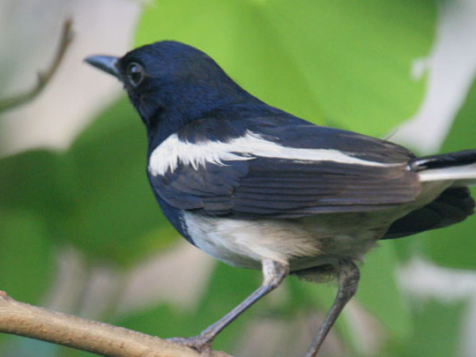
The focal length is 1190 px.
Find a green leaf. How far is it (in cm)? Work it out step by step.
Position in the image: (310, 35)
Endpoints: (146, 9), (427, 54)
Apparent span = sqrt((427 - 146)^2 + (54 - 9)^2) = 285 px
True span: about 10.7 cm
Depth = focal length * true span / apparent span = 1190 * 10.7 / 285 = 44.7 cm
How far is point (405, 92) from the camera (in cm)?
44.6
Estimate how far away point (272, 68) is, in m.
0.46
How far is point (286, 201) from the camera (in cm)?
53.9
